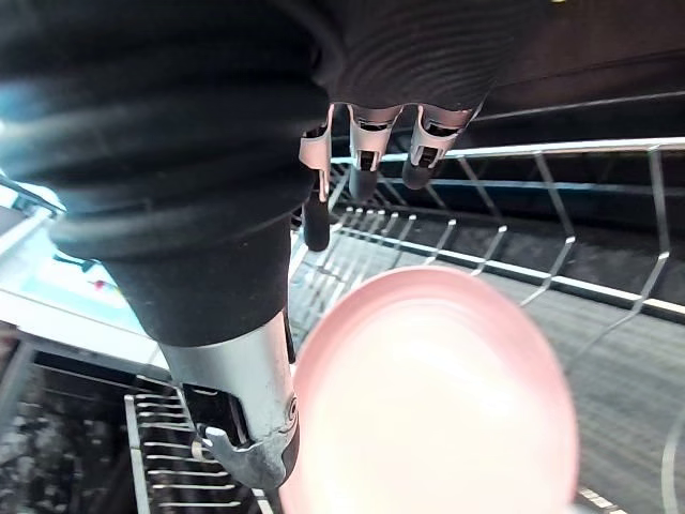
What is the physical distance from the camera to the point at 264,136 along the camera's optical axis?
0.05m

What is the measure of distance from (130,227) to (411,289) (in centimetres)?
20.6

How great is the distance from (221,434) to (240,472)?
0.01 meters

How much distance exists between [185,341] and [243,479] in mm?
44

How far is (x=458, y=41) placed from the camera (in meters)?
0.06

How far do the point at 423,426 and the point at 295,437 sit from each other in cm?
14.5

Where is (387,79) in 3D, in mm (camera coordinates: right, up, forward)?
(12, 43, 74)

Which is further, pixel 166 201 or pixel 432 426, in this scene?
pixel 432 426

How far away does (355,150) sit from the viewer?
0.15 m

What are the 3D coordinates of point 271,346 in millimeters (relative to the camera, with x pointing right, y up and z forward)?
(-14, -17, 70)

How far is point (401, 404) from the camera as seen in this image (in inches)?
8.57

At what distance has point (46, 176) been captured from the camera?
0.150 ft

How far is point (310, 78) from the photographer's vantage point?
5.6 cm

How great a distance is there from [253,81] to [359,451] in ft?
0.77

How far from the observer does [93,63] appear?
3.9 cm

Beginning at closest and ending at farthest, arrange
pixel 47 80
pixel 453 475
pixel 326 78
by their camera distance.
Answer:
pixel 47 80 < pixel 326 78 < pixel 453 475

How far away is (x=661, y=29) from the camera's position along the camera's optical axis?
0.11 meters

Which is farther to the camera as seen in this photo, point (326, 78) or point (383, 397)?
point (383, 397)

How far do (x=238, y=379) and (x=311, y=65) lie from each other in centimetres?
6.1

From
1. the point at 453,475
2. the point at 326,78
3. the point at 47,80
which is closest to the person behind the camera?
the point at 47,80

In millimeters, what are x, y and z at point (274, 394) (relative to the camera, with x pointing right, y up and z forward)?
(-14, -29, 74)

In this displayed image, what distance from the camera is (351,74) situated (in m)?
0.07
